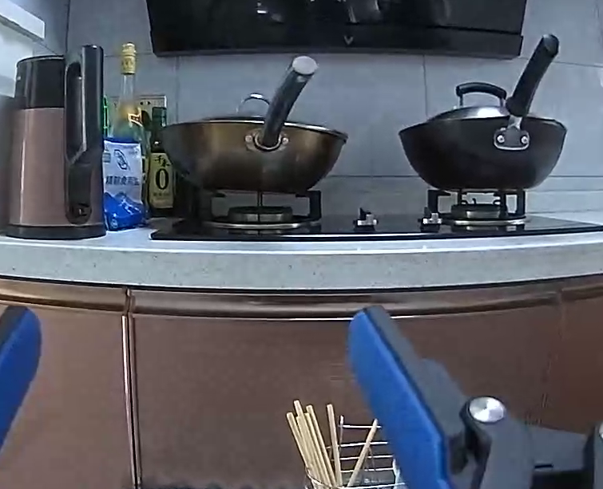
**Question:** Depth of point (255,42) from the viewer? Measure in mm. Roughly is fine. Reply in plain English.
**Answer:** Measured from the camera, point (255,42) is 1021 mm away.

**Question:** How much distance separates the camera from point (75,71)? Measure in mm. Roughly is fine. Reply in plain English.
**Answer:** From the lens, point (75,71) is about 553 mm away.

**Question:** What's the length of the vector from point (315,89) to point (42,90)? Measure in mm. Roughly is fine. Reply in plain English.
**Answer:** The distance of point (315,89) from point (42,90) is about 665 mm.

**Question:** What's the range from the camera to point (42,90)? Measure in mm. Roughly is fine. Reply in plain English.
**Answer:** Along the camera's viewing axis, point (42,90) is 567 mm out.

